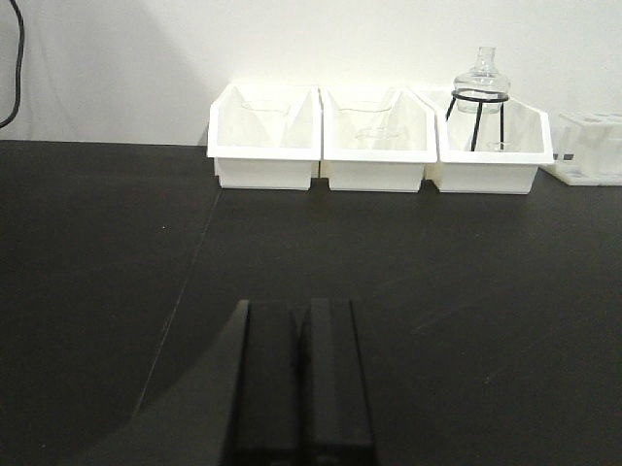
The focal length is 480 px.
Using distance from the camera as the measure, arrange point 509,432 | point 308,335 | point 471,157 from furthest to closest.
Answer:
point 471,157, point 509,432, point 308,335

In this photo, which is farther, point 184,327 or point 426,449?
point 184,327

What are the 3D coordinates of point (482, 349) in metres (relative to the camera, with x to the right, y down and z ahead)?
(0.146, 0.108, 0.385)

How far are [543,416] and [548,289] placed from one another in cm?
17.4

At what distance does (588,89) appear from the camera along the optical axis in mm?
838

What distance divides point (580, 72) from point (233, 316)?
0.911 meters

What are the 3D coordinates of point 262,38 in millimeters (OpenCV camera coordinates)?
(-59, -289, 796)

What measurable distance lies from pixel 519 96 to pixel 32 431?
842 millimetres

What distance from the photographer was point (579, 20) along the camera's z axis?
786 millimetres

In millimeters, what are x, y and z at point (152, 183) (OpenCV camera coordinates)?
(-211, -42, 693)

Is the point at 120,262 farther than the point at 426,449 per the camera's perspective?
Yes

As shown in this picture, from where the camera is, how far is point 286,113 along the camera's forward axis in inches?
31.82

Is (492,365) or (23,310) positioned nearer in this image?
(492,365)

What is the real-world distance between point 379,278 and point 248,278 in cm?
13.0

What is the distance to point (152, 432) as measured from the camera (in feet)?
0.222

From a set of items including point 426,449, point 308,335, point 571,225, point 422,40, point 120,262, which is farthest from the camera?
point 422,40

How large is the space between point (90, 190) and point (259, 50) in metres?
0.354

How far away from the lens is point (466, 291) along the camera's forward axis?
0.460 meters

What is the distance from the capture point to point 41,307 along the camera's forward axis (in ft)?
1.375

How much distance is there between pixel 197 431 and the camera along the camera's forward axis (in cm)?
6.8

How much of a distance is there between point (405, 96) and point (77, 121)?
570 mm

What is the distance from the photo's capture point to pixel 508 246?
549 millimetres

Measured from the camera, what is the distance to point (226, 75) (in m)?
0.823
